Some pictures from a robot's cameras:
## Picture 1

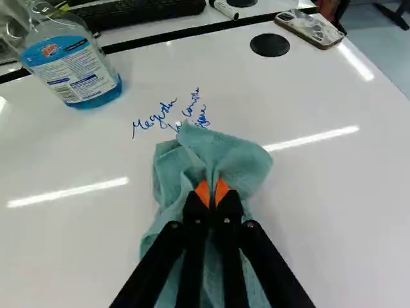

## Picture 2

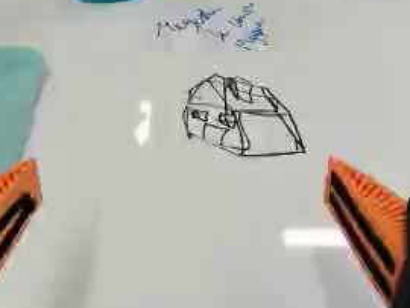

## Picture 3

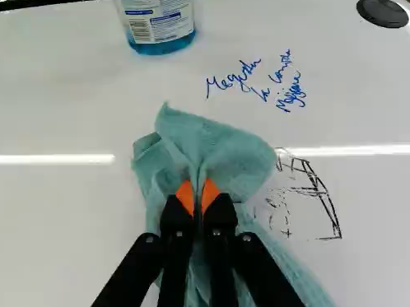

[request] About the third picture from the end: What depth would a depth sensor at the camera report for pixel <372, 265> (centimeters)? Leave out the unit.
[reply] 17.3
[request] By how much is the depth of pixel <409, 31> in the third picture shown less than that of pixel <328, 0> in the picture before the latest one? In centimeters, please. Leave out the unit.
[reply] 17.1
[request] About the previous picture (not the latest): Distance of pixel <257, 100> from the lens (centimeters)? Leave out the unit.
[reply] 35.9
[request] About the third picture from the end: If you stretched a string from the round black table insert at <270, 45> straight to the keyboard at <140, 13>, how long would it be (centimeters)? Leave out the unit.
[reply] 34.6
